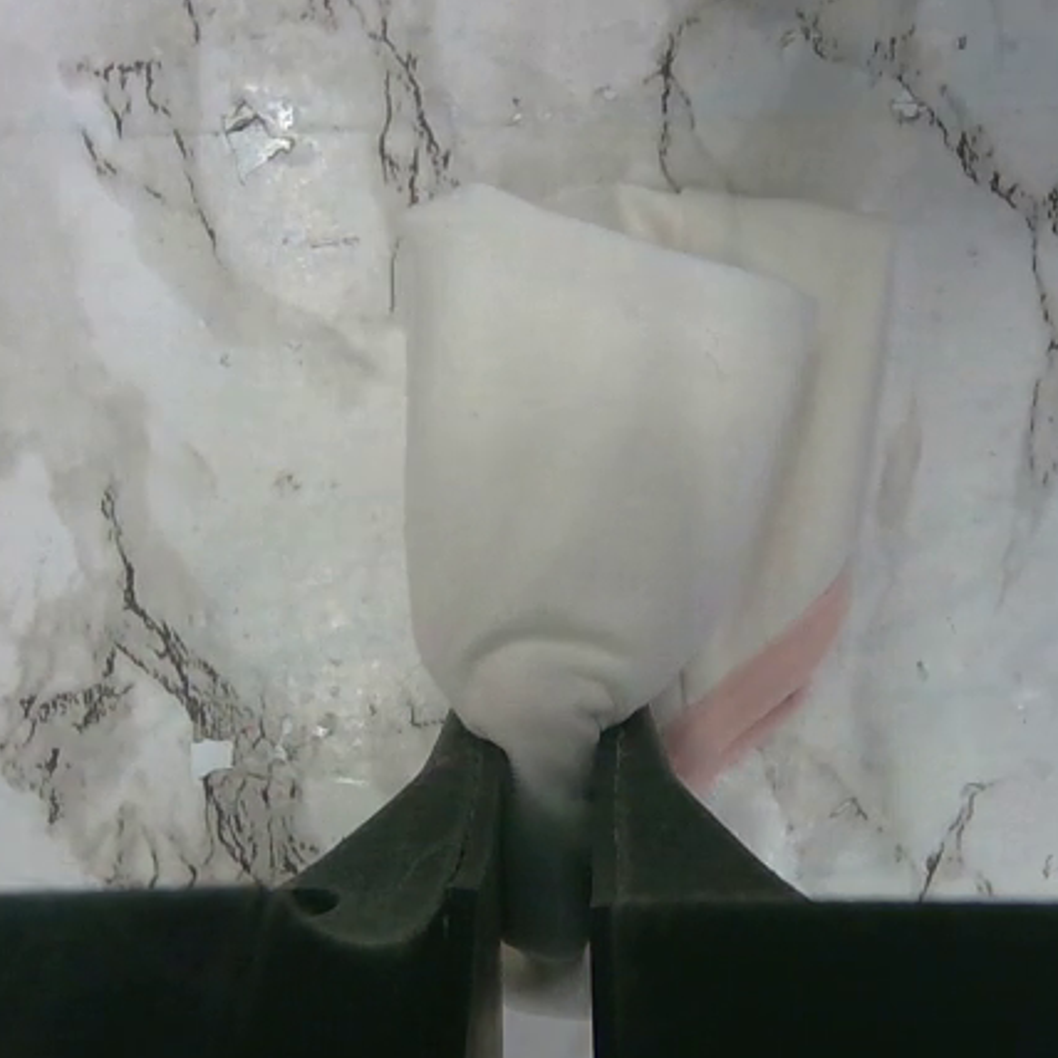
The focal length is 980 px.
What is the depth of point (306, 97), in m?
0.140
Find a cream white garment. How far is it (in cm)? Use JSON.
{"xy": [640, 367], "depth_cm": 11.1}
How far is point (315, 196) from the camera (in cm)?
14.2
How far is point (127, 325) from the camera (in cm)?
14.4
